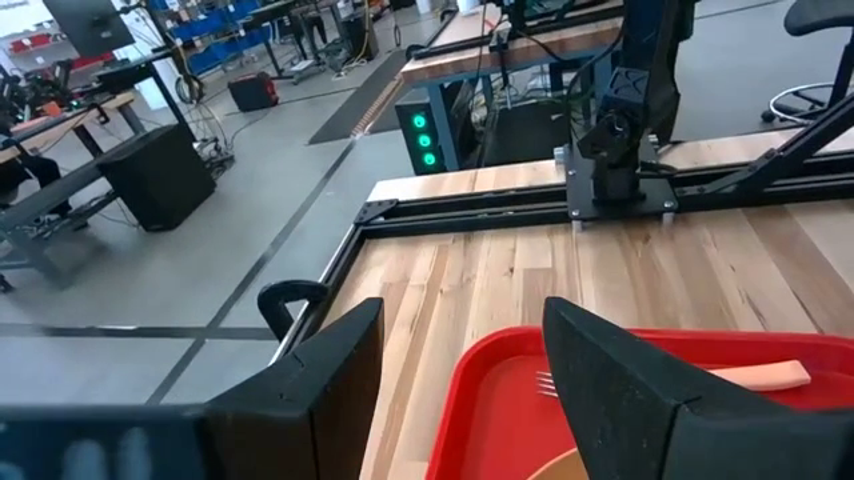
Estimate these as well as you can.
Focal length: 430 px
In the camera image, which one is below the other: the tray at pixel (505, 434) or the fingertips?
In the camera image, the tray at pixel (505, 434) is below the fingertips.
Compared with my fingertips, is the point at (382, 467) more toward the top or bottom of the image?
The point at (382, 467) is nearer the bottom of the image than the fingertips.
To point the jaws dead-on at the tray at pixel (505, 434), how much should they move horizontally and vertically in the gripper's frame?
Move the gripper 0.05 m right and 0.22 m down.
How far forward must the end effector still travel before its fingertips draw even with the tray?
About 0.19 m.
